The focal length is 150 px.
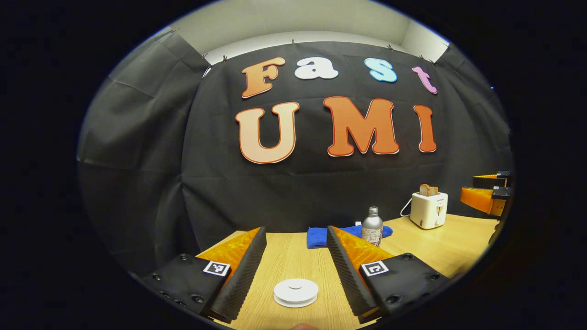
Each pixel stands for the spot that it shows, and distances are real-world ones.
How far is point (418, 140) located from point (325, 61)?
2.418 ft

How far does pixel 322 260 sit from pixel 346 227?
28.6cm

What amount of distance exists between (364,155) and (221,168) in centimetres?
67.8

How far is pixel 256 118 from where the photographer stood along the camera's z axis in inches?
25.87

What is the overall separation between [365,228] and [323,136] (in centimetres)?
45.3

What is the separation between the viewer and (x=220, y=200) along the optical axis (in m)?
0.65

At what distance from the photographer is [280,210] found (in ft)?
2.11

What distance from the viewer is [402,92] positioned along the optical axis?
0.57 metres

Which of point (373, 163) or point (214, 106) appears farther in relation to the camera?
point (214, 106)

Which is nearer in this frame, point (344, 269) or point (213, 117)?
point (344, 269)

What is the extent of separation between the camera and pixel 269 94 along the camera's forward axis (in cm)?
66.1

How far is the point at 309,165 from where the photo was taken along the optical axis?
632mm

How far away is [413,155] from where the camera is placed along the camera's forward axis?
0.56 m

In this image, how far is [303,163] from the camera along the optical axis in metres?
0.63

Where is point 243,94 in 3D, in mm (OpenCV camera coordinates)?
(-284, -468, 678)

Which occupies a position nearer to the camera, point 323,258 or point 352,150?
point 323,258

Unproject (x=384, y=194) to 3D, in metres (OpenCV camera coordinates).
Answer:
(0.421, 0.135, 0.589)
